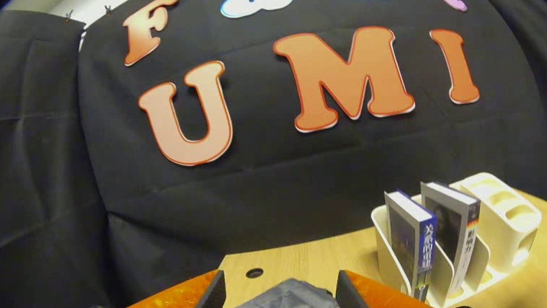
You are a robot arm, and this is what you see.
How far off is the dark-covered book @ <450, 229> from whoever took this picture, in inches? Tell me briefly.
Somewhere near 13 in.
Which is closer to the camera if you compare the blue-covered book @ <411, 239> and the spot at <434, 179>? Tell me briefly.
The blue-covered book @ <411, 239>, by the look of it.
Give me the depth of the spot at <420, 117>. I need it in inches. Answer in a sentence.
I'd say 23 in.
